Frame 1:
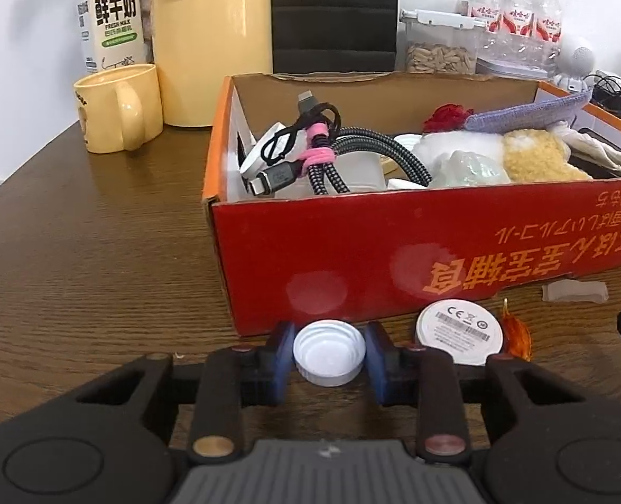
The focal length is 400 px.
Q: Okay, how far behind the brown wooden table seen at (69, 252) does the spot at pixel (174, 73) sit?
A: 14.1 centimetres
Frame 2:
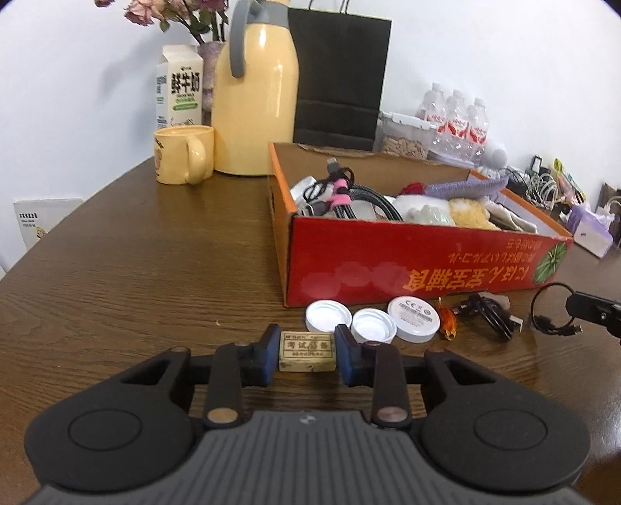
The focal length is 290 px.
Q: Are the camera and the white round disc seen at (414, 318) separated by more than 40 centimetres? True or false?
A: false
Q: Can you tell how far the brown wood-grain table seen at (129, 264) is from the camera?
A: 22.3 centimetres
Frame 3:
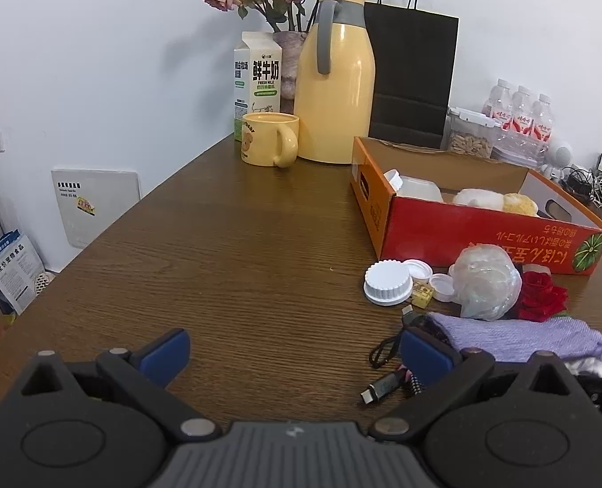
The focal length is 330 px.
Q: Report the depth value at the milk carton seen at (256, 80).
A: 57.7 centimetres
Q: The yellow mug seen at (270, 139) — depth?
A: 50.6 centimetres
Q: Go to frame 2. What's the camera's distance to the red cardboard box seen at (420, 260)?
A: 19.4 centimetres
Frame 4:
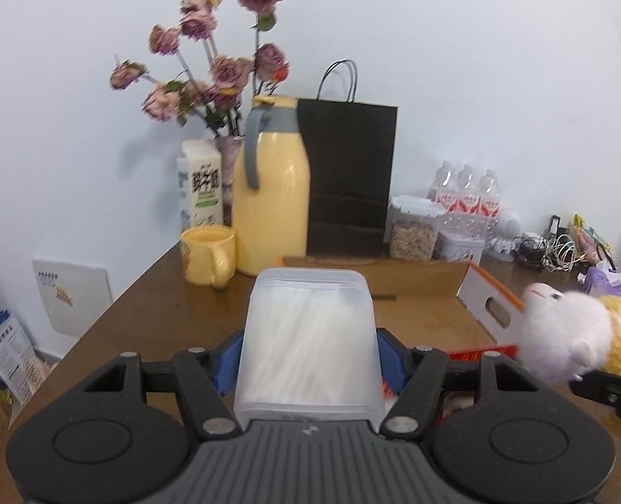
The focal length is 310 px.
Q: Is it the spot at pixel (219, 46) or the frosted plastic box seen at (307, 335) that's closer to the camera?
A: the frosted plastic box seen at (307, 335)
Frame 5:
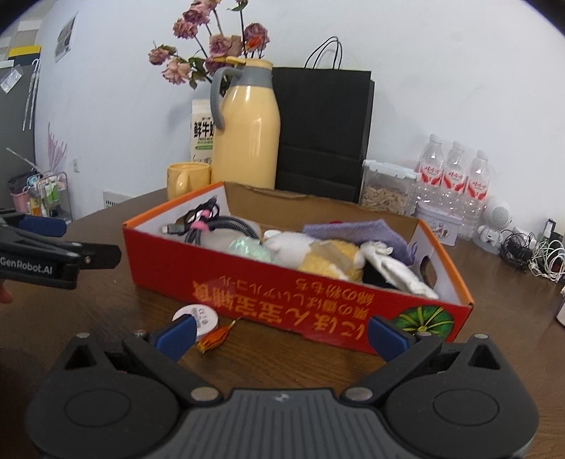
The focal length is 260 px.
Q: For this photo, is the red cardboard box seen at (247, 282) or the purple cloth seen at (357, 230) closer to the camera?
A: the red cardboard box
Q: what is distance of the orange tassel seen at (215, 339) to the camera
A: 20.1 centimetres
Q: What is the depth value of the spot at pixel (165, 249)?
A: 21.9 centimetres
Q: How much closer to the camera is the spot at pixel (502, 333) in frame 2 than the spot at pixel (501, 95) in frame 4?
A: 44.6 centimetres
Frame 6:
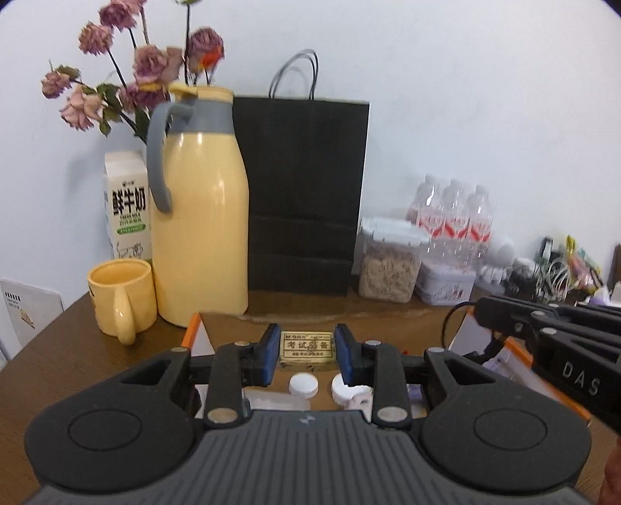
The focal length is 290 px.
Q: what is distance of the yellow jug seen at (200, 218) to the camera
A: 32.4 centimetres
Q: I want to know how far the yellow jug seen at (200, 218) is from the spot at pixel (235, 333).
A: 14.1 centimetres
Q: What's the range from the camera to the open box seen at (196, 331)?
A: 25.4 centimetres
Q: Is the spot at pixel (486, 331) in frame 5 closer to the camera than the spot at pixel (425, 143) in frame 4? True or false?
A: true
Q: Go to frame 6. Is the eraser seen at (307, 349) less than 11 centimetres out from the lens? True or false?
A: false
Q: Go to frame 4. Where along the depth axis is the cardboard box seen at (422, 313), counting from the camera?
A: 46.8 centimetres
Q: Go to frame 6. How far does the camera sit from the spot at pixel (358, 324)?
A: 30.7 centimetres
